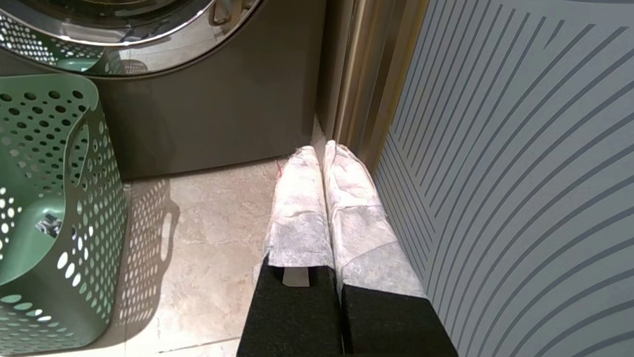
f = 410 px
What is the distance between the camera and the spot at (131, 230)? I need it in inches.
31.6 inches
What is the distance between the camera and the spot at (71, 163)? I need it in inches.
20.9 inches
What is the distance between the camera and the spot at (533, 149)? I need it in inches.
9.4 inches
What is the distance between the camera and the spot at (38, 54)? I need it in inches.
23.1 inches
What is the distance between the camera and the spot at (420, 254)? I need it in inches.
15.3 inches
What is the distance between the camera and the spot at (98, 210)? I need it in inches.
23.7 inches
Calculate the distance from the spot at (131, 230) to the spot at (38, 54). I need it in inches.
14.6 inches
